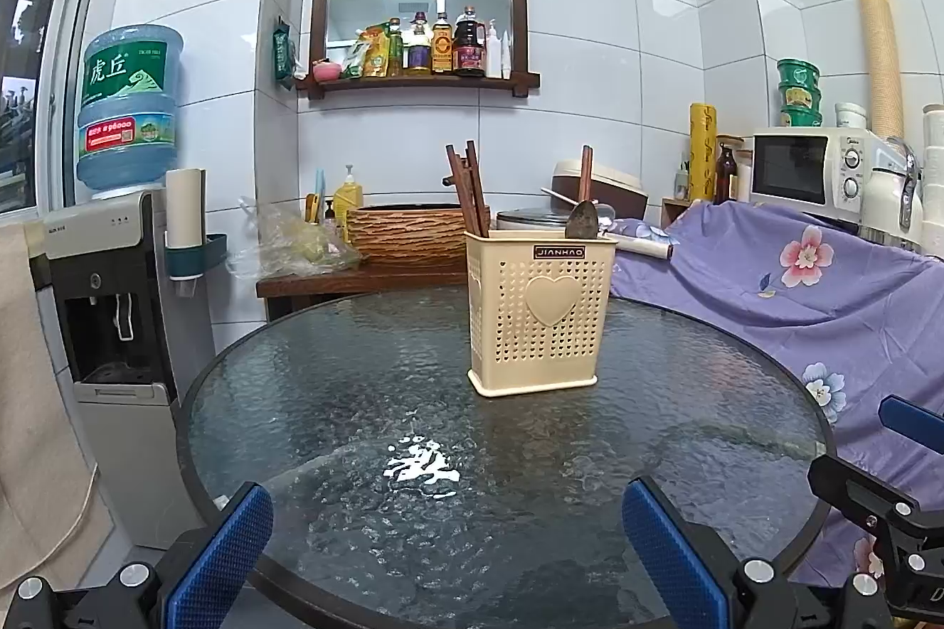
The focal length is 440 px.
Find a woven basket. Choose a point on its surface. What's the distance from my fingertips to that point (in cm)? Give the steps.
Where the fingertips would meet: pixel (448, 469), depth ≈ 13.1 cm
Woven basket: pixel (412, 234), depth ≈ 99.3 cm
Ahead = object depth − fingertip depth = 99.3 − 13.1 = 86.2 cm
Right of the fingertips ≈ -8.7 cm
Down from the fingertips ≈ -31.8 cm
Total distance = √(ahead² + right² + down²) = √(86.2² + (-8.7)² + (-31.8)²) = 92.3 cm
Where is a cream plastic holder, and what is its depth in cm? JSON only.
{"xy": [540, 312], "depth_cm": 41.0}
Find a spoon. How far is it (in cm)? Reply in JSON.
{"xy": [582, 219], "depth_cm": 42.6}
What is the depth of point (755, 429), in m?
0.36
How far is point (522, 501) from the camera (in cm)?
29.3
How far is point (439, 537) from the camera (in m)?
0.26
